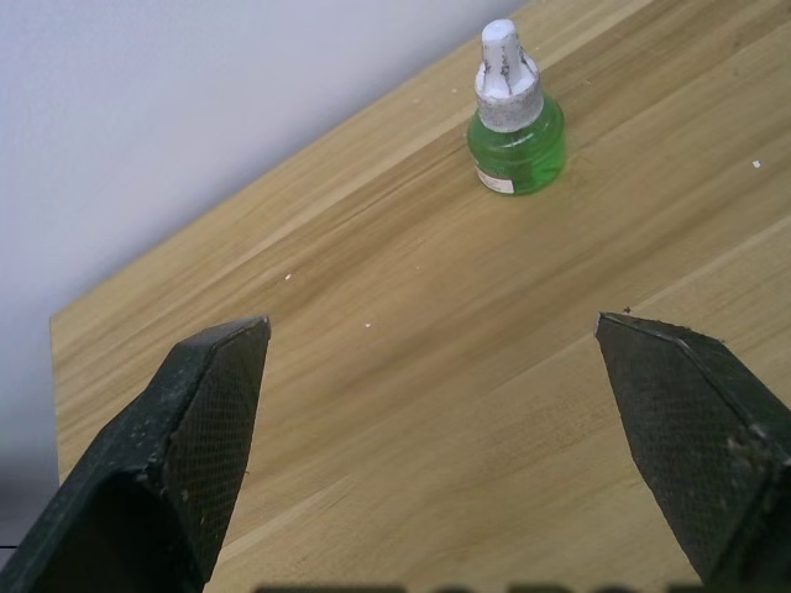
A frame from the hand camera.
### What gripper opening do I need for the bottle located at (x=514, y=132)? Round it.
About 4 centimeters across.

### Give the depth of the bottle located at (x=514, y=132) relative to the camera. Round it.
Its depth is about 22 centimeters.

